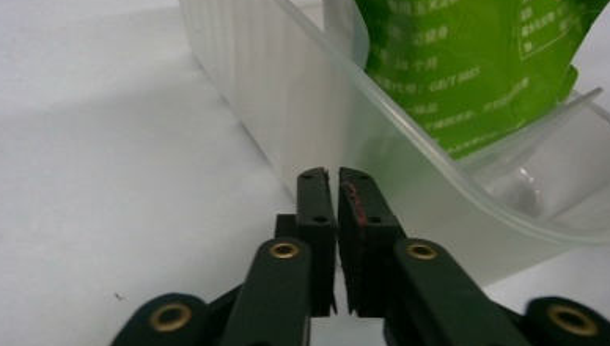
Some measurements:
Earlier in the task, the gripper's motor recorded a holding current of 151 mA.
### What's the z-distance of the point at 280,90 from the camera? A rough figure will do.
approximately 5 inches

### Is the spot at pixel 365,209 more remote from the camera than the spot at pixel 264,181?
no

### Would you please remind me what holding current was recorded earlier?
It was 151 mA.

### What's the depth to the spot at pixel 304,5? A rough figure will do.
approximately 11 inches

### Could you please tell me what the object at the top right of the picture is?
It is a green package with white printing on it.

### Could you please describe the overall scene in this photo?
A black gripper with its two fingers close together is positioned beside a translucent plastic container on a white surface. Inside the container is a green package with white printed text.

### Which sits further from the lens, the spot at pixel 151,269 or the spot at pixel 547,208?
the spot at pixel 547,208

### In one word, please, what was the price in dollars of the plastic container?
Unknown

